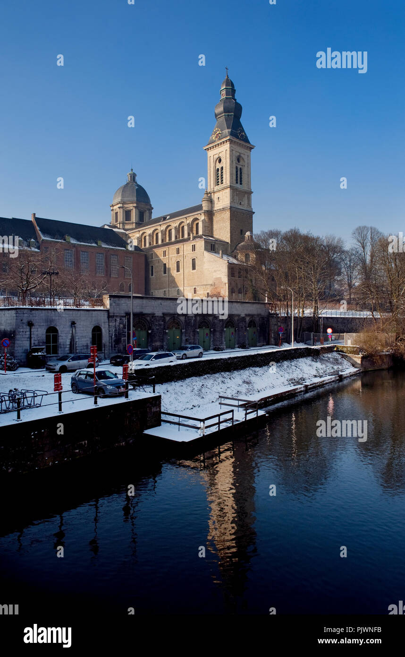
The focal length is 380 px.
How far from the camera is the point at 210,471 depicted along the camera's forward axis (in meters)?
15.1

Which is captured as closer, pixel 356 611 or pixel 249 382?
pixel 356 611

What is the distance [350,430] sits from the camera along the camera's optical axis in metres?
20.5

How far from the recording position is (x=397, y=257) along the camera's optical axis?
4612cm

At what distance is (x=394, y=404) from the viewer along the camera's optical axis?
2597 cm

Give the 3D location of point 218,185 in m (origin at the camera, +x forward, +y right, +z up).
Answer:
(73.75, 3.05, 27.50)

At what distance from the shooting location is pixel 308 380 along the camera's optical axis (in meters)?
34.5

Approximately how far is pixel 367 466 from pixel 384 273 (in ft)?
129

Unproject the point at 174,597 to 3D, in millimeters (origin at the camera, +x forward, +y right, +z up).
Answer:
(8297, -598, -5824)

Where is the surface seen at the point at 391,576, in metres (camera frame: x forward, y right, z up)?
(9.04, 4.45, -5.84)

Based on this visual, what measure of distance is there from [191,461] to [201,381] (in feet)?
32.5

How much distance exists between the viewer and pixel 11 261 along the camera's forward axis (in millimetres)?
58812

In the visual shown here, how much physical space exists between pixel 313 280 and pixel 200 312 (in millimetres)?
20165

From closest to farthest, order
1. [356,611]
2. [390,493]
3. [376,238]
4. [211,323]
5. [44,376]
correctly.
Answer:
[356,611] < [390,493] < [44,376] < [211,323] < [376,238]

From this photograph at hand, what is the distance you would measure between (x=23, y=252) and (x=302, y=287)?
135ft

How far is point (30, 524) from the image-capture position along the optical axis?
11016 millimetres

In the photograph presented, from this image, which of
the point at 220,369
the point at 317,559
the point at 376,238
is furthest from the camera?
the point at 376,238

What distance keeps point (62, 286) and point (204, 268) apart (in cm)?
2426

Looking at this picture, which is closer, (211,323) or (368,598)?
(368,598)

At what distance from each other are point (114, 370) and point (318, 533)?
18.8 metres

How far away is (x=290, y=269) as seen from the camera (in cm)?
5450

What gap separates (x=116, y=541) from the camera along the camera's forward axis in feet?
33.8

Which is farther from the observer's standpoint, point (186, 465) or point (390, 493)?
point (186, 465)
